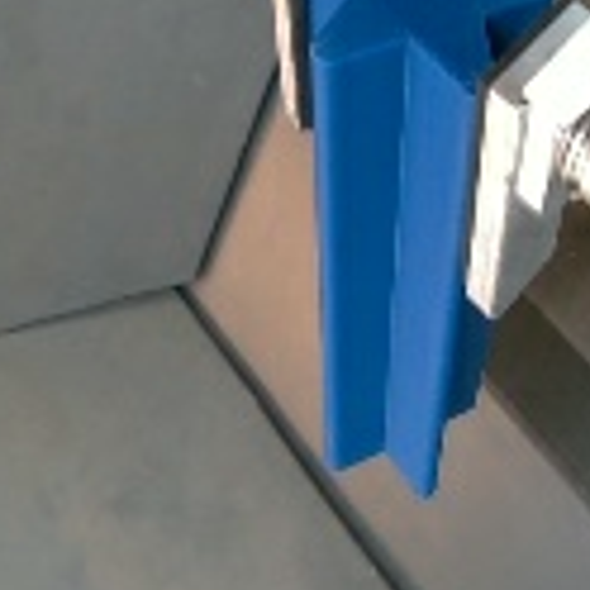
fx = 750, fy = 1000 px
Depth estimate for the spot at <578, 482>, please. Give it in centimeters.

30.9 cm

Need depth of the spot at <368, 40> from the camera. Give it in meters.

0.115 m

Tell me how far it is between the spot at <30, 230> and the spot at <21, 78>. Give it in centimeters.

7.5 cm

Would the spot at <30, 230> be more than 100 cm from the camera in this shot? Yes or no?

no

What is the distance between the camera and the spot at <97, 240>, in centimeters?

48.4 cm

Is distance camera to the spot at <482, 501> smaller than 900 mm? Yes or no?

yes

